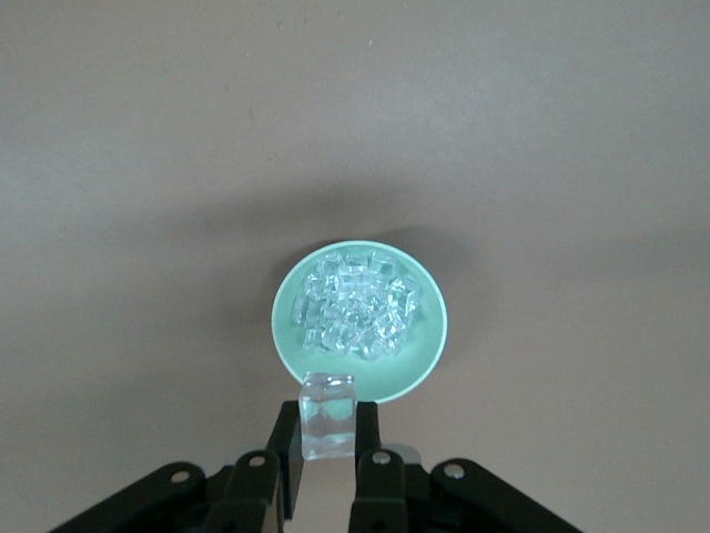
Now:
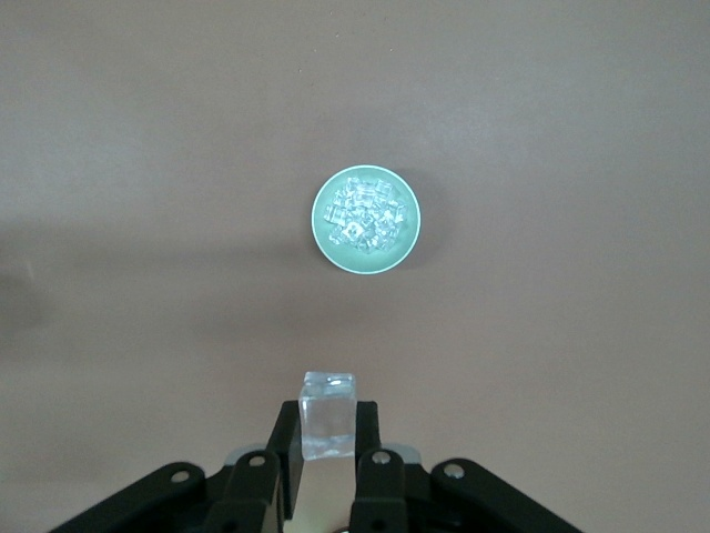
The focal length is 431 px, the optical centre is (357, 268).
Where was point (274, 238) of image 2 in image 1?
[224, 349]
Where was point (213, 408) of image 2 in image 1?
out of view
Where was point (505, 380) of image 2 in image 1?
[583, 502]
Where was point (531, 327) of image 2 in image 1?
[617, 430]
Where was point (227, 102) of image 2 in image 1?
[117, 157]
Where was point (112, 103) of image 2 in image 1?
out of view
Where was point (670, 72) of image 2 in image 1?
out of view
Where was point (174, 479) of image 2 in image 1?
on the gripper
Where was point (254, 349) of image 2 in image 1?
hidden
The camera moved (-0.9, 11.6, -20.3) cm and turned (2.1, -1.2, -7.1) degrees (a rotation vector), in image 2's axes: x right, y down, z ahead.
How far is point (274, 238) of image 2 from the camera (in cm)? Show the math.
Match in image 1: (224, 349)
Lens distortion: small
Without the rotation = (224, 349) rotated by (-2.1, 1.2, 7.1) degrees = (223, 348)
Parallax in y = 348 − 238 = 110 px
Pixels from centre = 348 − 268 = 80 px
Depth = (focal length × move down − pixels from centre × move ahead) / parallax = (431 × 11.6 − 80 × (-20.3)) / 110 = (4999.6 − (-1624)) / 110 = 6623.6 / 110 = 60.2 cm
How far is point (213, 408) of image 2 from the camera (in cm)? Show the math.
Match in image 1: out of view, so can't triangulate
Depth by eye ≈ 66.7 cm
